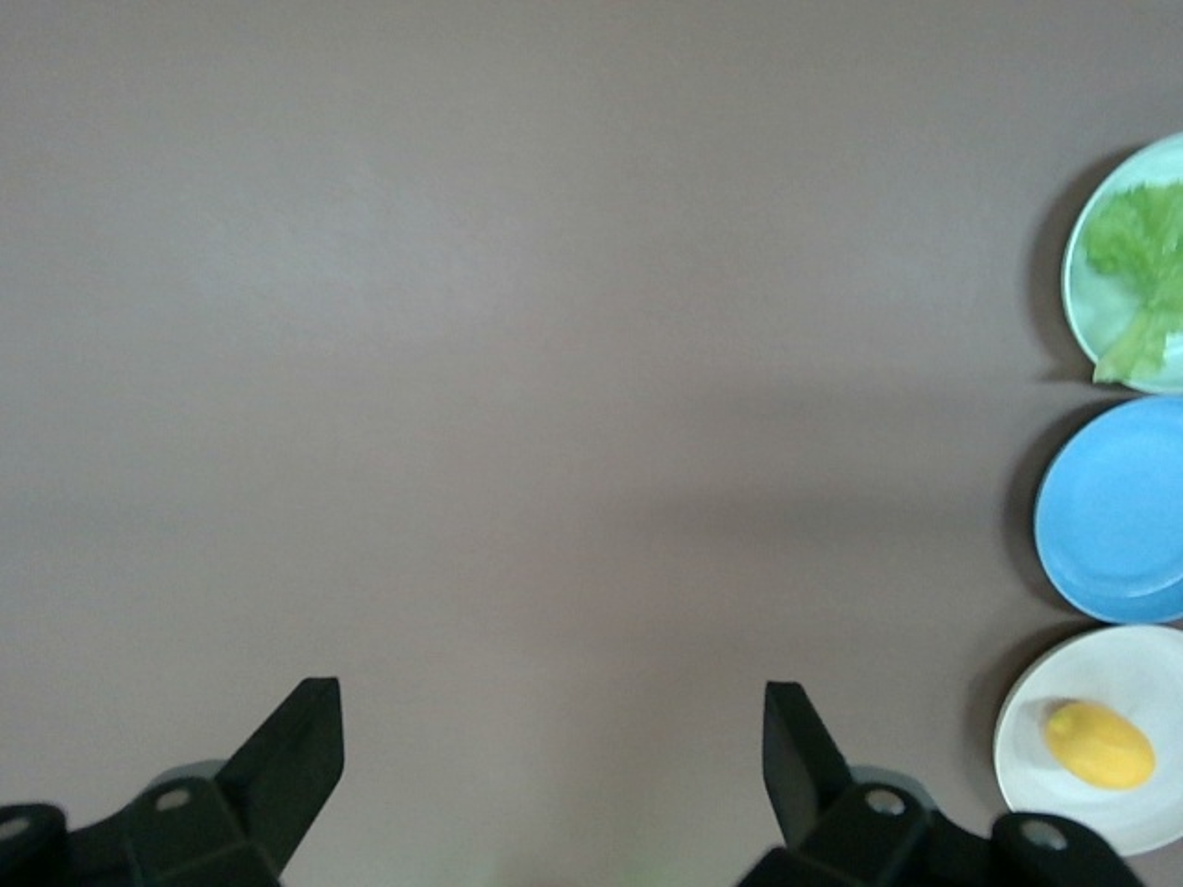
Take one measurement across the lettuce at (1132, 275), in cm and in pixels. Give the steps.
True size: about 14.9 cm
Edge pixels: (1132, 191), (1132, 379)
Size in the image = 379 - 191 = 188 px
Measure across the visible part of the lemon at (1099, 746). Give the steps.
True size: about 6.5 cm
Edge pixels: (1079, 776), (1120, 715)
Size in the image = sqrt((1120 - 1079)^2 + (776 - 715)^2) = 73 px
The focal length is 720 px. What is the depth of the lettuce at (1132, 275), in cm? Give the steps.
Depth = focal length * true size / size in the image = 720 * 14.9 / 188 = 57.1 cm
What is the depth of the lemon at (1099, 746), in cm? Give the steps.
Depth = focal length * true size / size in the image = 720 * 6.5 / 73 = 64.1 cm
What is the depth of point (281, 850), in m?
0.121
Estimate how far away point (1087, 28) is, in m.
0.551
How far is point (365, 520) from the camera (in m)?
0.616
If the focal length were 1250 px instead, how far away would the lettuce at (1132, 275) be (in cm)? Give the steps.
Depth = focal length * true size / size in the image = 1250 * 14.9 / 188 = 99.1 cm
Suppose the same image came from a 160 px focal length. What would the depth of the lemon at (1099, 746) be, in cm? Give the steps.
Depth = focal length * true size / size in the image = 160 * 6.5 / 73 = 14.2 cm
